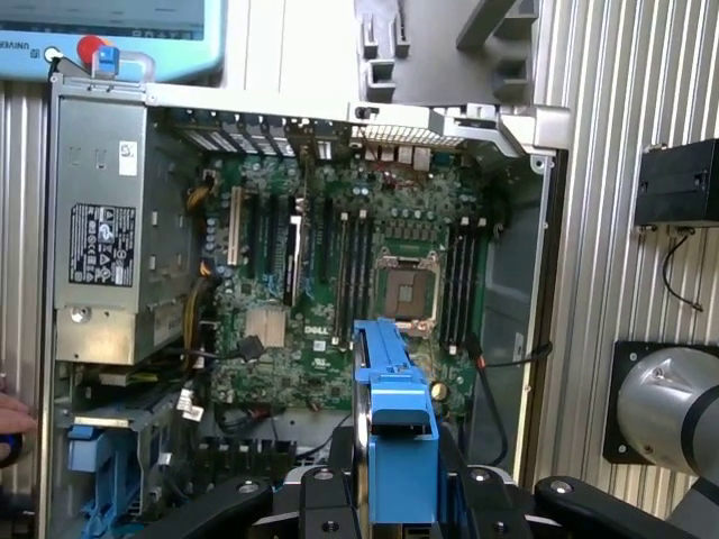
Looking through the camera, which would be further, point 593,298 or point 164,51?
point 593,298

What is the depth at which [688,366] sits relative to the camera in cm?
51.6

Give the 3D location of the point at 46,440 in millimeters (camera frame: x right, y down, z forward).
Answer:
(-256, 136, 358)

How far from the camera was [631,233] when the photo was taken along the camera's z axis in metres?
0.55

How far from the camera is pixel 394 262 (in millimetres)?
510

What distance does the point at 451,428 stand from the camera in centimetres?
54.5

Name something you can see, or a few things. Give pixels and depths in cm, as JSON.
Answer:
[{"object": "disk", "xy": [394, 438], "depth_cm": 11.6}, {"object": "motherboard", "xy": [337, 281], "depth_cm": 51.0}]

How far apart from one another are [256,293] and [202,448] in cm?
17.2

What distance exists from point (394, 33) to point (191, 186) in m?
0.28

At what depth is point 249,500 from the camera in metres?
0.09

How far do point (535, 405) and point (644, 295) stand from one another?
0.29 meters

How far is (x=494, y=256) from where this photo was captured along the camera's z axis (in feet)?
1.67

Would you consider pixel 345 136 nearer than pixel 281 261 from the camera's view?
Yes

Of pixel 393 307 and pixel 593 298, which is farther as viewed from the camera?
pixel 593 298

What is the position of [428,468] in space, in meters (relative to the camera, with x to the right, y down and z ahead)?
(0.018, 0.050, 0.114)

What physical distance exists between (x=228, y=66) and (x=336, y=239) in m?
0.23

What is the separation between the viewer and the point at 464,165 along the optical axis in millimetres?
484

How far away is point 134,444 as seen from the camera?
443 millimetres
